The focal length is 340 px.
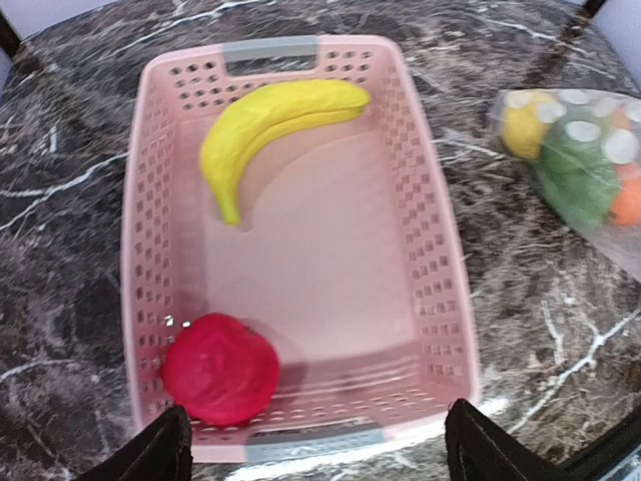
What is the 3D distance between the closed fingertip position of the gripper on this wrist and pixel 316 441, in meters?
0.096

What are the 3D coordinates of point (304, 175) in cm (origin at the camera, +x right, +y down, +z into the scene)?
(-0.6, -5.8, 30.0)

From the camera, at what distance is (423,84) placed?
34.4 cm

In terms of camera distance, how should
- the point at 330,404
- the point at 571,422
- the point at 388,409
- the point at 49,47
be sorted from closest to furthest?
1. the point at 388,409
2. the point at 330,404
3. the point at 571,422
4. the point at 49,47

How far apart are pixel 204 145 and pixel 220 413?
0.183 metres

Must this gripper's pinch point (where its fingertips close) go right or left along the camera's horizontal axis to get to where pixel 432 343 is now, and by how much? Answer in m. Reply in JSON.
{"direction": "right", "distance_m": 0.087}

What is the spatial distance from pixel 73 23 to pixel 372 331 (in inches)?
22.83

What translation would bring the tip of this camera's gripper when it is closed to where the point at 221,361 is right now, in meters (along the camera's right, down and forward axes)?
(-0.055, 0.016, 0.097)

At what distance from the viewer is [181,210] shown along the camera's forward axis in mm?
284

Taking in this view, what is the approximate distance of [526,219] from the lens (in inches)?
12.08

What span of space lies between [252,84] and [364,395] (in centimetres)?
27.4

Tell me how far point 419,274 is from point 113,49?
43.9 centimetres

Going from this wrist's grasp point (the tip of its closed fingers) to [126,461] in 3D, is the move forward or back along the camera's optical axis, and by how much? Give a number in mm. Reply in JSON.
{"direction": "back", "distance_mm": 34}

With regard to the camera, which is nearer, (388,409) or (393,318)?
(388,409)

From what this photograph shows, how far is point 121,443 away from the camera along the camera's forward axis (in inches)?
9.02

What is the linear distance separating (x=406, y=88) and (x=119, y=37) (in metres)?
0.375

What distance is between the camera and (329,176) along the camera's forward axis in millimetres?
301

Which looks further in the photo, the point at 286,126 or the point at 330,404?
the point at 286,126

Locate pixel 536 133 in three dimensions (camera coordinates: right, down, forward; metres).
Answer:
(0.211, -0.101, 0.265)

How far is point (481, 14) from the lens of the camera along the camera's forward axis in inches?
15.72

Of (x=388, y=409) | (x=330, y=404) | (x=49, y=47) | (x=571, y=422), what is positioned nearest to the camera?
(x=388, y=409)

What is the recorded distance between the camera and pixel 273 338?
261mm

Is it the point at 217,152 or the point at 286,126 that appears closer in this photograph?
the point at 217,152

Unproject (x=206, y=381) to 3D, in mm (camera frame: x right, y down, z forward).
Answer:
(-62, 82, 184)

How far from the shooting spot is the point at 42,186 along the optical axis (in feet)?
0.942

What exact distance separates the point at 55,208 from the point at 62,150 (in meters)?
0.070

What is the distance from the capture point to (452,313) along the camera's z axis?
0.206m
